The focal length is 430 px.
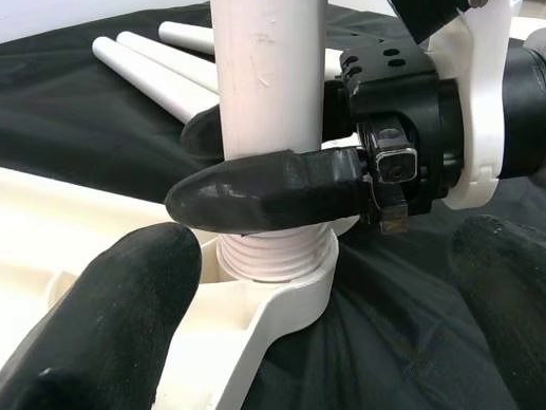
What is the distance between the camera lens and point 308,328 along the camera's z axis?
0.18 m

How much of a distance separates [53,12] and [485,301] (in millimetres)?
594

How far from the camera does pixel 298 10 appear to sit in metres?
0.12

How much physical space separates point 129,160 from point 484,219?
258 mm

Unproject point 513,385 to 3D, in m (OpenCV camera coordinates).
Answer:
(0.043, 0.032, 0.075)

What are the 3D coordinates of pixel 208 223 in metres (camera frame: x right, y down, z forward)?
(-0.021, 0.006, 0.141)

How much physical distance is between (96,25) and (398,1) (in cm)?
55.1

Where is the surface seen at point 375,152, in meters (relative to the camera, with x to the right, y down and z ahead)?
(0.031, -0.016, 0.129)

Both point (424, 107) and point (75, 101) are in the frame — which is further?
point (75, 101)

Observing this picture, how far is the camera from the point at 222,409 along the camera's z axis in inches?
5.09

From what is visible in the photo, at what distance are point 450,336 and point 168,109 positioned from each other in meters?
0.25

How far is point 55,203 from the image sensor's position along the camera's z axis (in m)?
0.20

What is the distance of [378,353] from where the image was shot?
6.50 inches

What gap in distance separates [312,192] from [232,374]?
0.06m

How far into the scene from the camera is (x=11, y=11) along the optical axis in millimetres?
491

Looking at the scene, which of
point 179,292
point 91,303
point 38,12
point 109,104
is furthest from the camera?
point 38,12

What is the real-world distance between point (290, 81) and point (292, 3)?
0.071 ft

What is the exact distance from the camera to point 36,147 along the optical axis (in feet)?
1.05

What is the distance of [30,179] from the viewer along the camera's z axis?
20.7 centimetres

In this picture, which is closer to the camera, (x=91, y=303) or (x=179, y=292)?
(x=91, y=303)

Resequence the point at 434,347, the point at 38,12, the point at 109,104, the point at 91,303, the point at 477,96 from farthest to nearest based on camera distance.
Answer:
the point at 38,12 → the point at 109,104 → the point at 434,347 → the point at 477,96 → the point at 91,303

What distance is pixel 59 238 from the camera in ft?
0.65

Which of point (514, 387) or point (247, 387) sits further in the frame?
point (247, 387)
